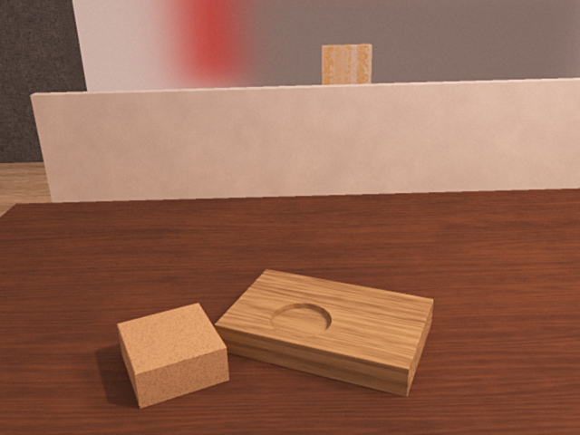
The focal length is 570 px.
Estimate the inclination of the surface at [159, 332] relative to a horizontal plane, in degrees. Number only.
0

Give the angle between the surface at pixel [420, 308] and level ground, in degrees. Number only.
0

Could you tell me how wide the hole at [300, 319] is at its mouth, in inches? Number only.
2.1

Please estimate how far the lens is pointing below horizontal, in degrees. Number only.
23

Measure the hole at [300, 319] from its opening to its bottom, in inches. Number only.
0.2

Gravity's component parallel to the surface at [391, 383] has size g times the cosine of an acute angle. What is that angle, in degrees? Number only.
0

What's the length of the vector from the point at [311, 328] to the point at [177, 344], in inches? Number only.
4.6

